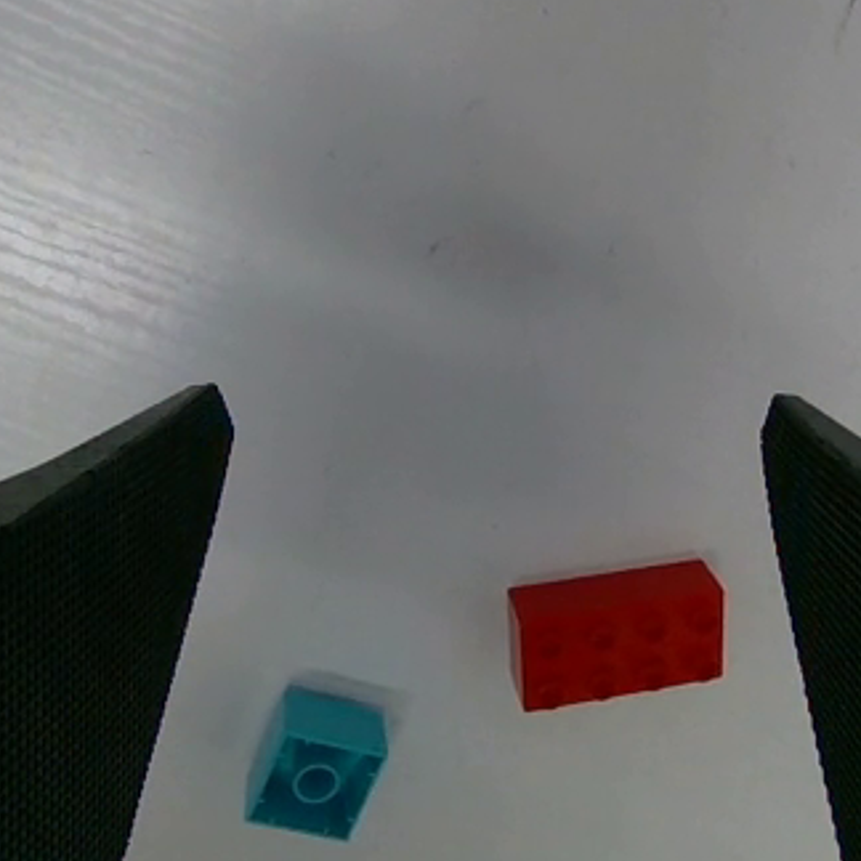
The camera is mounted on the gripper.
(1) How far must I push the gripper forward so the fingertips line up with the red brick at (615, 633)? Reply in plain English.
Solution: The gripper's remaining advance to be level with the red brick at (615, 633) is 3.5 cm.
(2) Which way, and how far, should the hand shift sideways to be centered on the red brick at (615, 633)? Reply in plain English.
Solution: I need to move sideways to line up with the red brick at (615, 633), and the move is 3.0 cm to the right.
(3) Should the hand be moved left or right to match up with the teal brick at (320, 758)? Reply in plain English.
Solution: To line up with the teal brick at (320, 758), the gripper must shift left.
